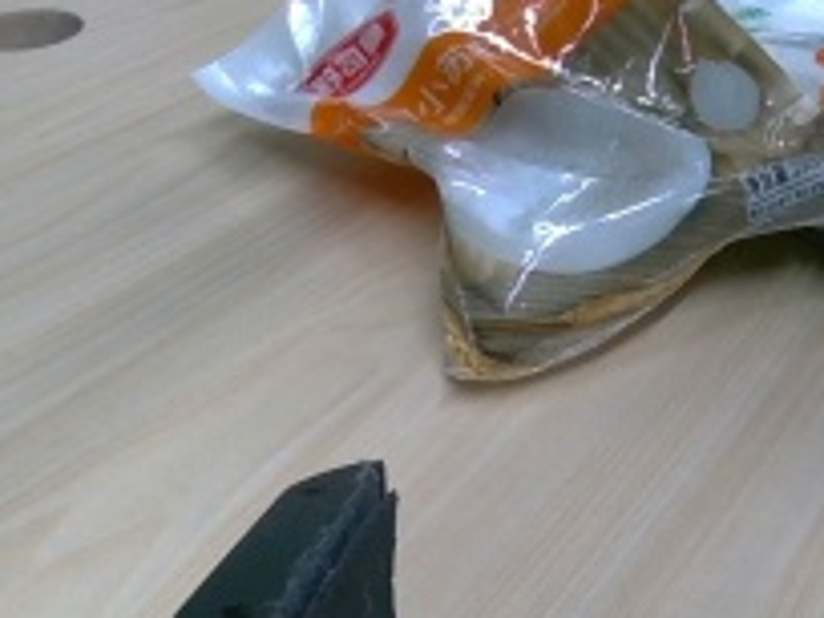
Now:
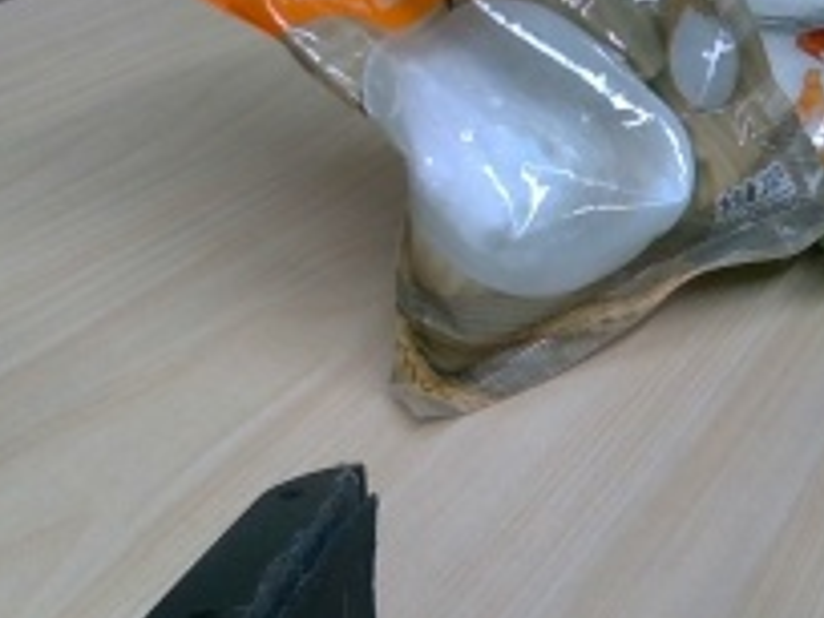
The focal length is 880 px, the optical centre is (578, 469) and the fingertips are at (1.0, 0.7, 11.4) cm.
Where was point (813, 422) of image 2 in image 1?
out of view
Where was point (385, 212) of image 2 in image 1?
[427, 231]
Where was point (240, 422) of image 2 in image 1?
[299, 430]
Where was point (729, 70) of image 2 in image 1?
[750, 101]
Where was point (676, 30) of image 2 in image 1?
[695, 78]
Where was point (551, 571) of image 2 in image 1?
[597, 564]
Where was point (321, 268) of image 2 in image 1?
[368, 286]
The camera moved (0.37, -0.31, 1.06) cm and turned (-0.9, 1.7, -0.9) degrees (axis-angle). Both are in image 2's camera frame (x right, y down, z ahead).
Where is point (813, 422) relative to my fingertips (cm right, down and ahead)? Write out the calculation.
Same point in image 1: out of view, so can't triangulate
Depth by eye ~ 23.3 cm
Right of the camera = (x - centre x) * depth / focal length = (813 - 578) * 23.3 / 880 = 6.2 cm
Down from the camera = (y - centre y) * depth / focal length = (422 - 469) * 23.3 / 880 = -1.2 cm
Offset = (right, down, depth) - fingertips = (6.2, -1.2, 23.3) - (1.0, 0.7, 11.4) = (5.2, -1.9, 11.9) cm
Between the fingers? no
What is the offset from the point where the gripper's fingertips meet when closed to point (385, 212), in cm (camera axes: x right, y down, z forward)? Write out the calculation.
Same point in image 1: (427, 231)
Lens distortion: small
With the camera's turn undone = (427, 231) rotated by (0.9, -1.7, 0.9) degrees = (403, 212)
Shift in x = 403 - 385 = 18 px
Pixels from centre = 403 - 578 = -175 px
Depth = (focal length * move right - pixels from centre * move ahead) / shift = (880 * 0.37 - (-175) * 1.06) / 18 = (325.6 - (-185.5)) / 18 = 511.1 / 18 = 28.4 cm
Right of the camera = (x - centre x) * depth / focal length = (385 - 578) * 28.4 / 880 = -6.2 cm
Down from the camera = (y - centre y) * depth / focal length = (212 - 469) * 28.4 / 880 = -8.3 cm
Offset = (right, down, depth) - fingertips = (-6.2, -8.3, 28.4) - (1.0, 0.7, 11.4) = (-7.2, -9.0, 17.0) cm
Between the fingers? no
